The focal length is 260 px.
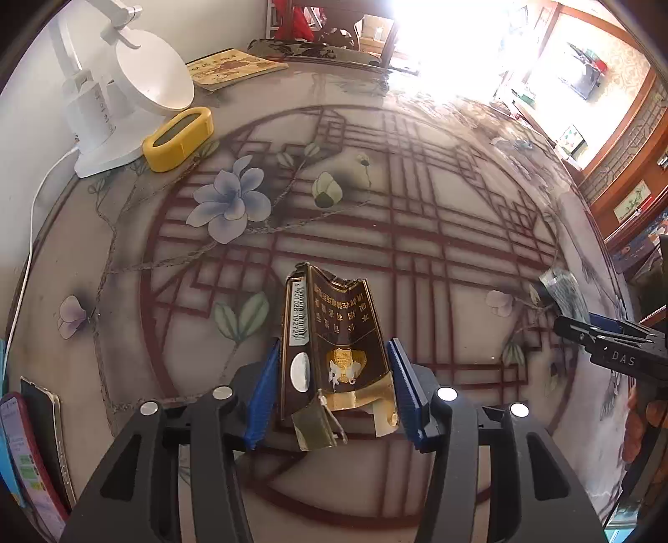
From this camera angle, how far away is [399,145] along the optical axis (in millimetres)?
247

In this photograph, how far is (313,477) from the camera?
0.113 meters

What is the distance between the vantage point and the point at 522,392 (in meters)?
0.146

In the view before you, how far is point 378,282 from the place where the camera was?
170mm

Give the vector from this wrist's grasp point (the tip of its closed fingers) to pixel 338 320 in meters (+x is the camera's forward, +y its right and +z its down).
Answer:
(-0.011, 0.002, -0.017)

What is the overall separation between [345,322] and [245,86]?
0.378m

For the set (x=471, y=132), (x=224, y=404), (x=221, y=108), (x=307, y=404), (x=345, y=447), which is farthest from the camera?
(x=471, y=132)

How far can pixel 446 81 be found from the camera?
8.237 feet

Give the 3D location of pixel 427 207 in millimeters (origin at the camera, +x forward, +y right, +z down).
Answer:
(209, 82, -65)

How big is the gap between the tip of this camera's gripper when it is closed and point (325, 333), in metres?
0.024

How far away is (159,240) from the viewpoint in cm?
16.2

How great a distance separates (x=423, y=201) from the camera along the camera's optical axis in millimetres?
212

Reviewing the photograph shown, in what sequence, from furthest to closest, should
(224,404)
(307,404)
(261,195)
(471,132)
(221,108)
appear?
(471,132) → (221,108) → (261,195) → (307,404) → (224,404)

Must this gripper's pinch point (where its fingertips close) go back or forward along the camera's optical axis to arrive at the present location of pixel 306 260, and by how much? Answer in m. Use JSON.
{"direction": "forward", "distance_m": 0.040}

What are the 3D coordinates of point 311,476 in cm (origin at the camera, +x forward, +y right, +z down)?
(11.3, -1.3, 10.9)

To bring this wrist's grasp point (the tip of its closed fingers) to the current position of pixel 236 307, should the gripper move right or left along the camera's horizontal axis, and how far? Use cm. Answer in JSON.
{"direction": "left", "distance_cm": 6.0}

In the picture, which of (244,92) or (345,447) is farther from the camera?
(244,92)

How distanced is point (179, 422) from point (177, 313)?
3.80 inches

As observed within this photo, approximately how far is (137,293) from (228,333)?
0.260 ft

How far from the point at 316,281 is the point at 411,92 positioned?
0.416 meters

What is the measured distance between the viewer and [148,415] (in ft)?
0.190

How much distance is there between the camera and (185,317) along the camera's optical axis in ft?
0.467

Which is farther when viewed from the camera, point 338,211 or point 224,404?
point 338,211

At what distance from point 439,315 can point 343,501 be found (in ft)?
0.448

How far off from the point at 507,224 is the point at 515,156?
201 millimetres

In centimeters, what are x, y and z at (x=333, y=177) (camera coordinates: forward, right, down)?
(20.9, 0.0, -8.9)
